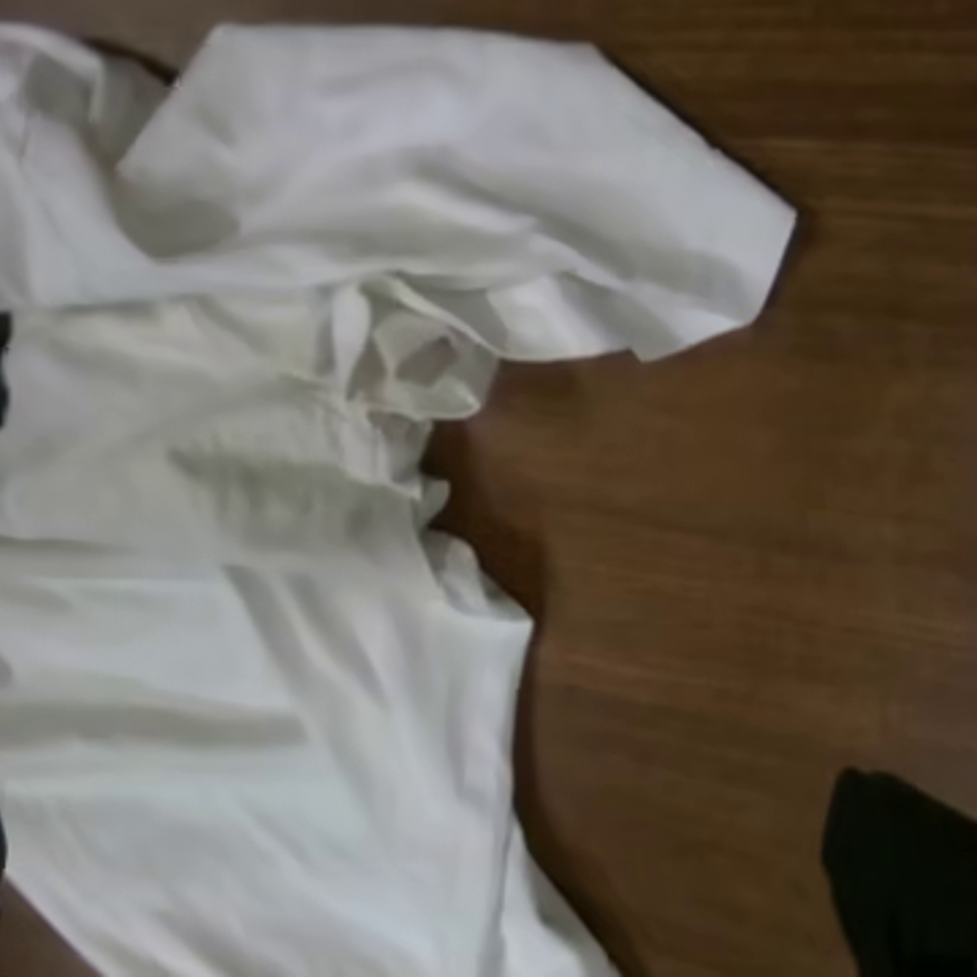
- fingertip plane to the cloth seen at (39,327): 21.3 cm
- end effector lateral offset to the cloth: 13.1 cm left
